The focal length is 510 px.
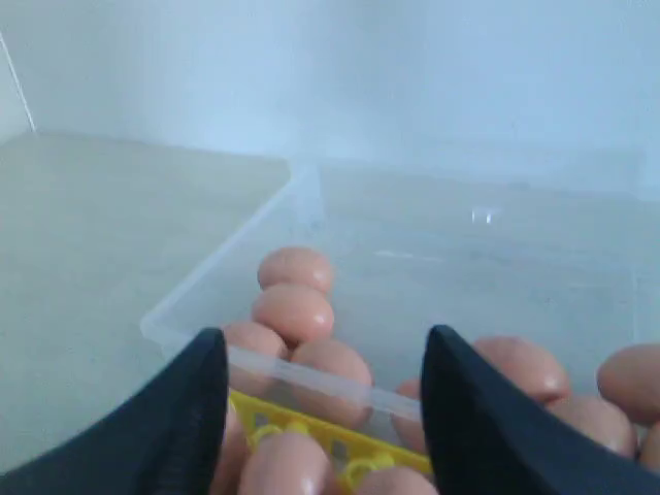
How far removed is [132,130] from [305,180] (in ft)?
1.38

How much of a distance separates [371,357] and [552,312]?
130 mm

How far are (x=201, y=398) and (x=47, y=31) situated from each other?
79.9 cm

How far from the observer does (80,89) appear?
76.0cm

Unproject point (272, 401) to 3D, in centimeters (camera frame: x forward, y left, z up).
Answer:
(25.3, 2.8, -8.6)

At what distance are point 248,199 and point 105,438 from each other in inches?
19.68

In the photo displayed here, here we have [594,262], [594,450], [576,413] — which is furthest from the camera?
[594,262]

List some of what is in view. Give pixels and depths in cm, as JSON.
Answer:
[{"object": "seated egg", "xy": [289, 470], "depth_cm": 19.7}]

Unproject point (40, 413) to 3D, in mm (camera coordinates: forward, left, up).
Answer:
(330, 185, -119)

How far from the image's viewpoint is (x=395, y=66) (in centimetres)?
52.8

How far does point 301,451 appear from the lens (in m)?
0.20

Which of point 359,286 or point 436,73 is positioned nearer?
point 359,286

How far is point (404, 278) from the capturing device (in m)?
0.41

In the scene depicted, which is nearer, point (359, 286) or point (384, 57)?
point (359, 286)

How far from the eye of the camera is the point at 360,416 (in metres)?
0.23

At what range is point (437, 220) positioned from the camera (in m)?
0.48

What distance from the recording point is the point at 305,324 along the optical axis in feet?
1.02

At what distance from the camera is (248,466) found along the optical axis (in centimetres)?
20.5
